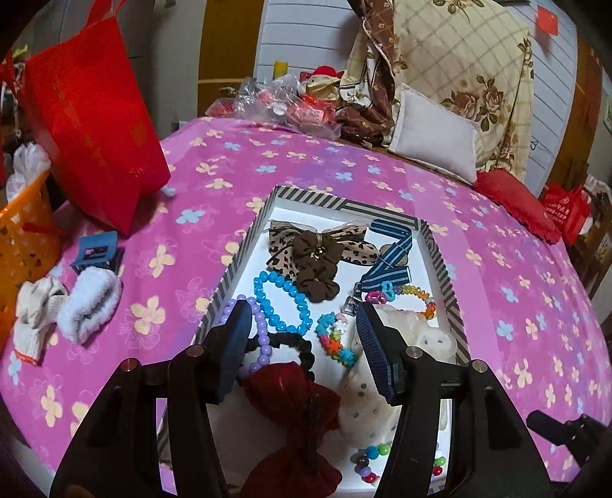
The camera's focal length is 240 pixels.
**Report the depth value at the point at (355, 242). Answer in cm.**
27.3 cm.

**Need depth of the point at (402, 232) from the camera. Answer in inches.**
Close to 12.4 in.

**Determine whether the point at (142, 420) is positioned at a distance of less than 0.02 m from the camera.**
no

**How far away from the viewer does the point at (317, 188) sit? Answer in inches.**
It's 15.8 in away.

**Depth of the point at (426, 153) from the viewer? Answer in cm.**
Maybe 75.5 cm.

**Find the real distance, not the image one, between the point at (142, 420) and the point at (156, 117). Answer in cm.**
approx 171.7 cm

